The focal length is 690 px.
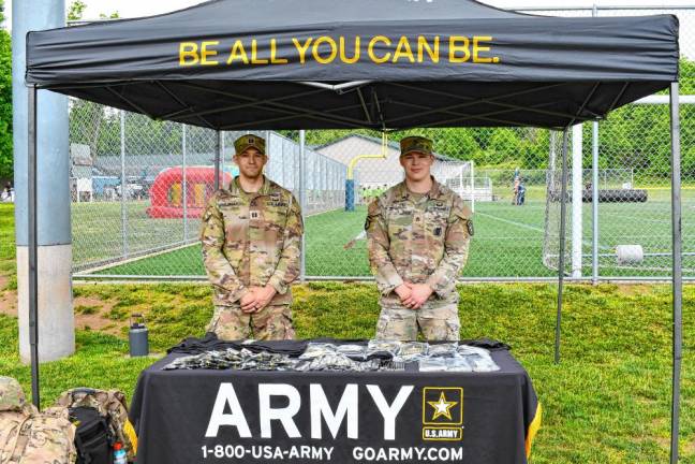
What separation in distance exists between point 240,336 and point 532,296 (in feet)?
15.5

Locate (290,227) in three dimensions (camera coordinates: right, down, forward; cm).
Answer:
(-37, -3, 438)

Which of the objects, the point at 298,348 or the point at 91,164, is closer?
the point at 298,348

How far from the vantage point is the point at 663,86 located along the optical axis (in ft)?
11.7

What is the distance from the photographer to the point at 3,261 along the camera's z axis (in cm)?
1130

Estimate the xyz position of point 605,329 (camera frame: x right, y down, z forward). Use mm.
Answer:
(2667, 1004, 7094)

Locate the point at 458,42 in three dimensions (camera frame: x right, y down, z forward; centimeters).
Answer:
(52, -88, 321)

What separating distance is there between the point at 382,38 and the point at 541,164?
11.3 meters

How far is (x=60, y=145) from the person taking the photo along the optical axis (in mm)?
6219

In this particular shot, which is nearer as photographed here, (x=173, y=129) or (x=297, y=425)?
(x=297, y=425)

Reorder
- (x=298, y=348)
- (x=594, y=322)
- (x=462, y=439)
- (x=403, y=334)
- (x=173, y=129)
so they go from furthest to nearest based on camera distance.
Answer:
1. (x=173, y=129)
2. (x=594, y=322)
3. (x=403, y=334)
4. (x=298, y=348)
5. (x=462, y=439)

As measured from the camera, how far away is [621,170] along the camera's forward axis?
36.7 feet

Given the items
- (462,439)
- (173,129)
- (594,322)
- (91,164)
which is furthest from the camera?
(173,129)

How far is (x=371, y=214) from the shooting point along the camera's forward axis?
14.1ft

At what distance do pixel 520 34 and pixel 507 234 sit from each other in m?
14.7

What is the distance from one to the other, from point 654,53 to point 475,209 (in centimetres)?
2600

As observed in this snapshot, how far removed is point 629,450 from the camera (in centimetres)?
426

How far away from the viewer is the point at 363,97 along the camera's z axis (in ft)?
16.0

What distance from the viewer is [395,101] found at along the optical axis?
503cm

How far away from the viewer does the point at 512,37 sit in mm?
3182

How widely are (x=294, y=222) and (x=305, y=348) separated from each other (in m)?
1.17

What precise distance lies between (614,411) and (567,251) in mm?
5310

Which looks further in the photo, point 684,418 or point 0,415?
point 684,418
